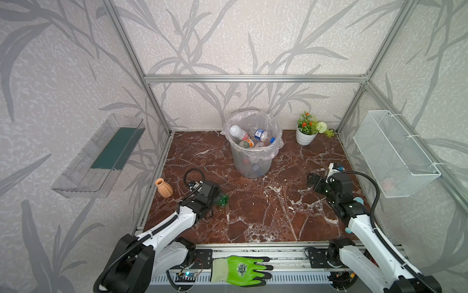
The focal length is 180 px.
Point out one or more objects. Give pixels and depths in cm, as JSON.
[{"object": "white bottle red cap", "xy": [236, 130], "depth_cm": 87.2}, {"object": "green bottle yellow cap", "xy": [225, 200], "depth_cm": 87.6}, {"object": "clear plastic bin liner", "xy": [245, 120], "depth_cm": 93.6}, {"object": "green work glove", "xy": [234, 270], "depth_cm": 71.4}, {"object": "terracotta ribbed vase", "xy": [165, 190], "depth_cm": 87.5}, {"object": "grey mesh waste bin", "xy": [251, 166], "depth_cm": 91.8}]
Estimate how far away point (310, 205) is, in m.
0.904
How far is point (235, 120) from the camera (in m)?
0.911
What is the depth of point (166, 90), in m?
1.030
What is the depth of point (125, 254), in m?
0.400
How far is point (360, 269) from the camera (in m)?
0.543
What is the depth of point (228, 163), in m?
1.066
